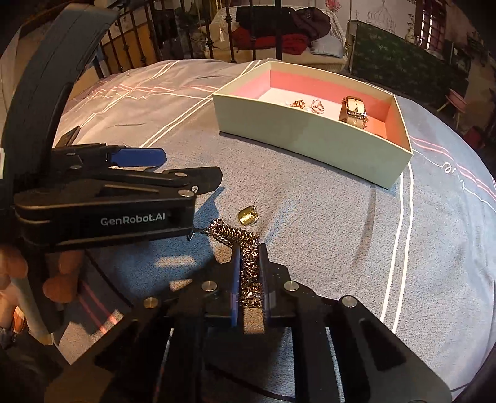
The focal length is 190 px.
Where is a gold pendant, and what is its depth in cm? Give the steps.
Pixel: (248, 216)
Endpoints: (239, 219), (257, 213)
Span in pixels = √((257 − 239)² + (219 − 213)²) = 19 px
Actual span ≈ 1.4 cm
Distance from the camera = focal length × actual span / span in pixels = 190 × 1.4 / 19 = 14.0 cm
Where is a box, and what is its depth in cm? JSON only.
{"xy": [252, 108], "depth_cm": 16.5}
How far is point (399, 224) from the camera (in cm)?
12.7
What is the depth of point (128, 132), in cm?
25.2
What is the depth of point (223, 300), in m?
0.069
